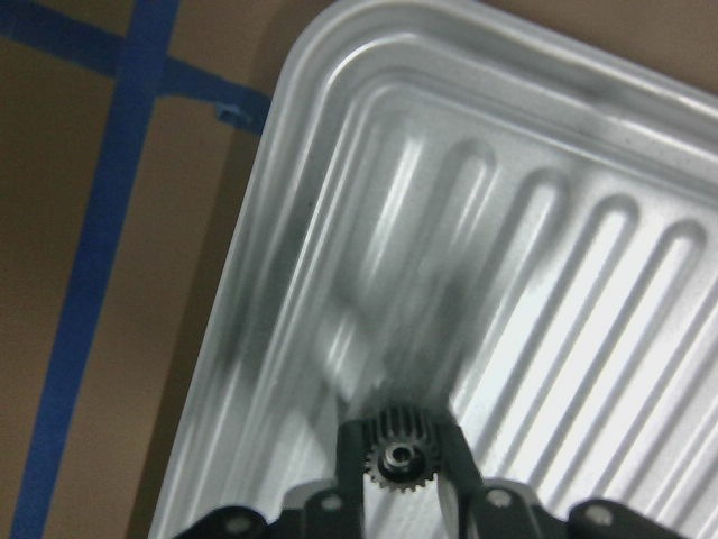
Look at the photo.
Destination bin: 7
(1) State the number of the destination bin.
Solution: Bin 7
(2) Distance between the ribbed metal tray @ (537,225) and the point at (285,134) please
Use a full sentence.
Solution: The real-world distance between the ribbed metal tray @ (537,225) and the point at (285,134) is approximately 6.8 centimeters.
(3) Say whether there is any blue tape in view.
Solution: Yes, there is.
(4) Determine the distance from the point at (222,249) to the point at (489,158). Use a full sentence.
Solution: A straight line from the point at (222,249) to the point at (489,158) would be 7.2 centimeters long.
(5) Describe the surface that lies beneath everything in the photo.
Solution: It is a flat brown surface marked with strips of blue tape.
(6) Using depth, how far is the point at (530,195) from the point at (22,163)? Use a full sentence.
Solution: Measured point to point, the point at (530,195) and the point at (22,163) are 12.8 centimeters apart.
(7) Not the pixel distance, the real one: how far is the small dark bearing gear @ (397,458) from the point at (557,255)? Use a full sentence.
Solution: Taking depth into account, the small dark bearing gear @ (397,458) and the point at (557,255) are 7.1 centimeters apart.
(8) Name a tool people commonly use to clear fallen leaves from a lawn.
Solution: A rake
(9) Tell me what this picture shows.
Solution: A gripper holds a small dark gear above a ribbed silver metal tray.
